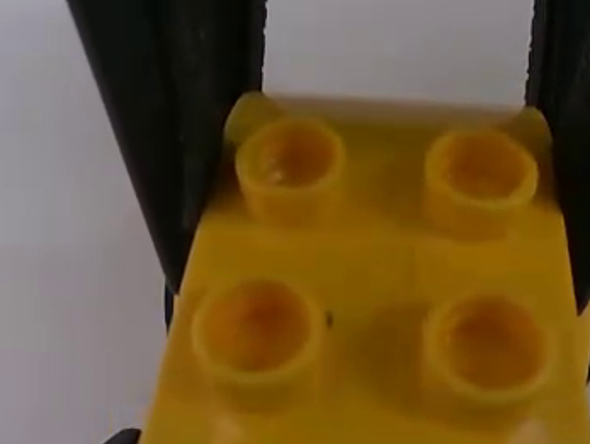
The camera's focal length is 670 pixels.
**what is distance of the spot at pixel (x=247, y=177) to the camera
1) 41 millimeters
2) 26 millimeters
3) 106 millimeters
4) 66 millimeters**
4)

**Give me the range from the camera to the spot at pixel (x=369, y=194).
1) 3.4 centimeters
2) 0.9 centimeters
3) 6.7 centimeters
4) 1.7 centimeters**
3)

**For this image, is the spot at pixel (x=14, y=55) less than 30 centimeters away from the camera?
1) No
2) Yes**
2)

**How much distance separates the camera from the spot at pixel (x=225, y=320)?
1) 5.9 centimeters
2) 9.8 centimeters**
1)

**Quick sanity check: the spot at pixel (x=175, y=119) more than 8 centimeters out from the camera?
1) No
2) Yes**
1)

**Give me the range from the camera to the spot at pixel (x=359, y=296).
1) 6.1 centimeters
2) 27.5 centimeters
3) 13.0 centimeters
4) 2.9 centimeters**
1)

